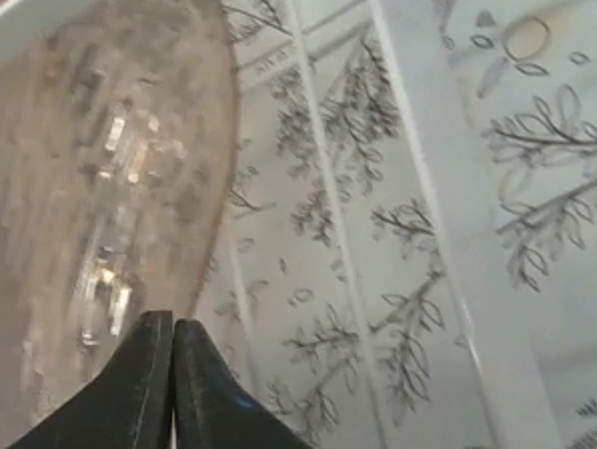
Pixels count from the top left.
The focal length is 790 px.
1. the depth at the point at (467, 63)? No need to be exact.
18 cm
2. distance from camera to the point at (369, 155)? No need to be exact.
19 cm
3. From where this photo was taken, how far away is the point at (555, 53)? No need to be exact.
17 cm
4. Compute the depth difference, the point at (263, 221) minus the point at (519, 119). No need to be exact.
4 cm
5. I'd like to know the distance between the point at (369, 45) and the point at (555, 53). No need to be exact.
4 cm
